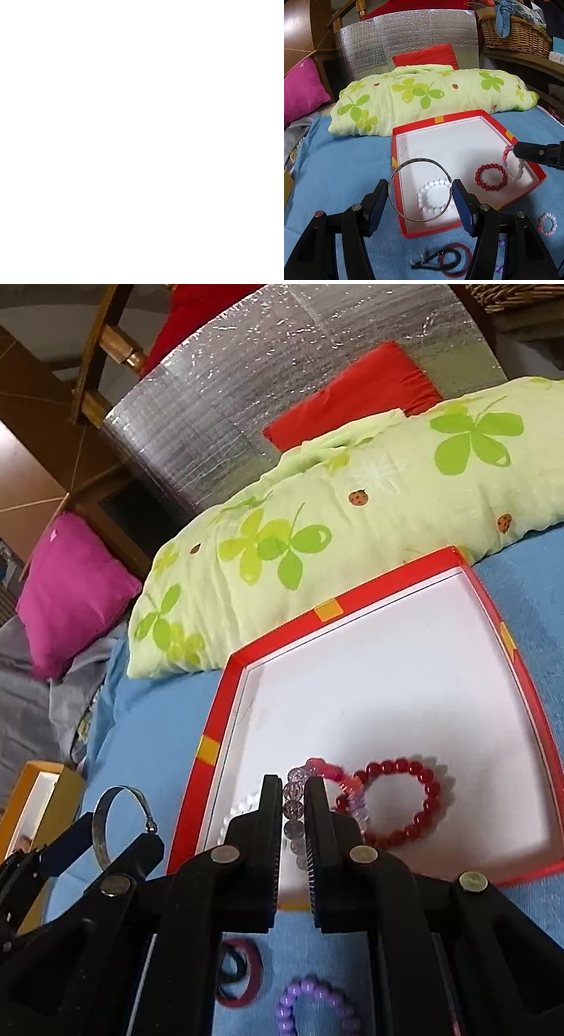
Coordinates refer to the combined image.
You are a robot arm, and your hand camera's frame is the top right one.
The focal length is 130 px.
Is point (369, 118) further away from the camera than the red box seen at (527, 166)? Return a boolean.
true

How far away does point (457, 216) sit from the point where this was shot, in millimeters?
around 170 millimeters

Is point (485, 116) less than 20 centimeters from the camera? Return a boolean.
false

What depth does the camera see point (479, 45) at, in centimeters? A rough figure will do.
around 74 centimeters

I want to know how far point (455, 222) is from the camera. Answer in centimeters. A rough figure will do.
around 16 centimeters

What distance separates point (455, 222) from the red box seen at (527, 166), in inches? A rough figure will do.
around 8 inches

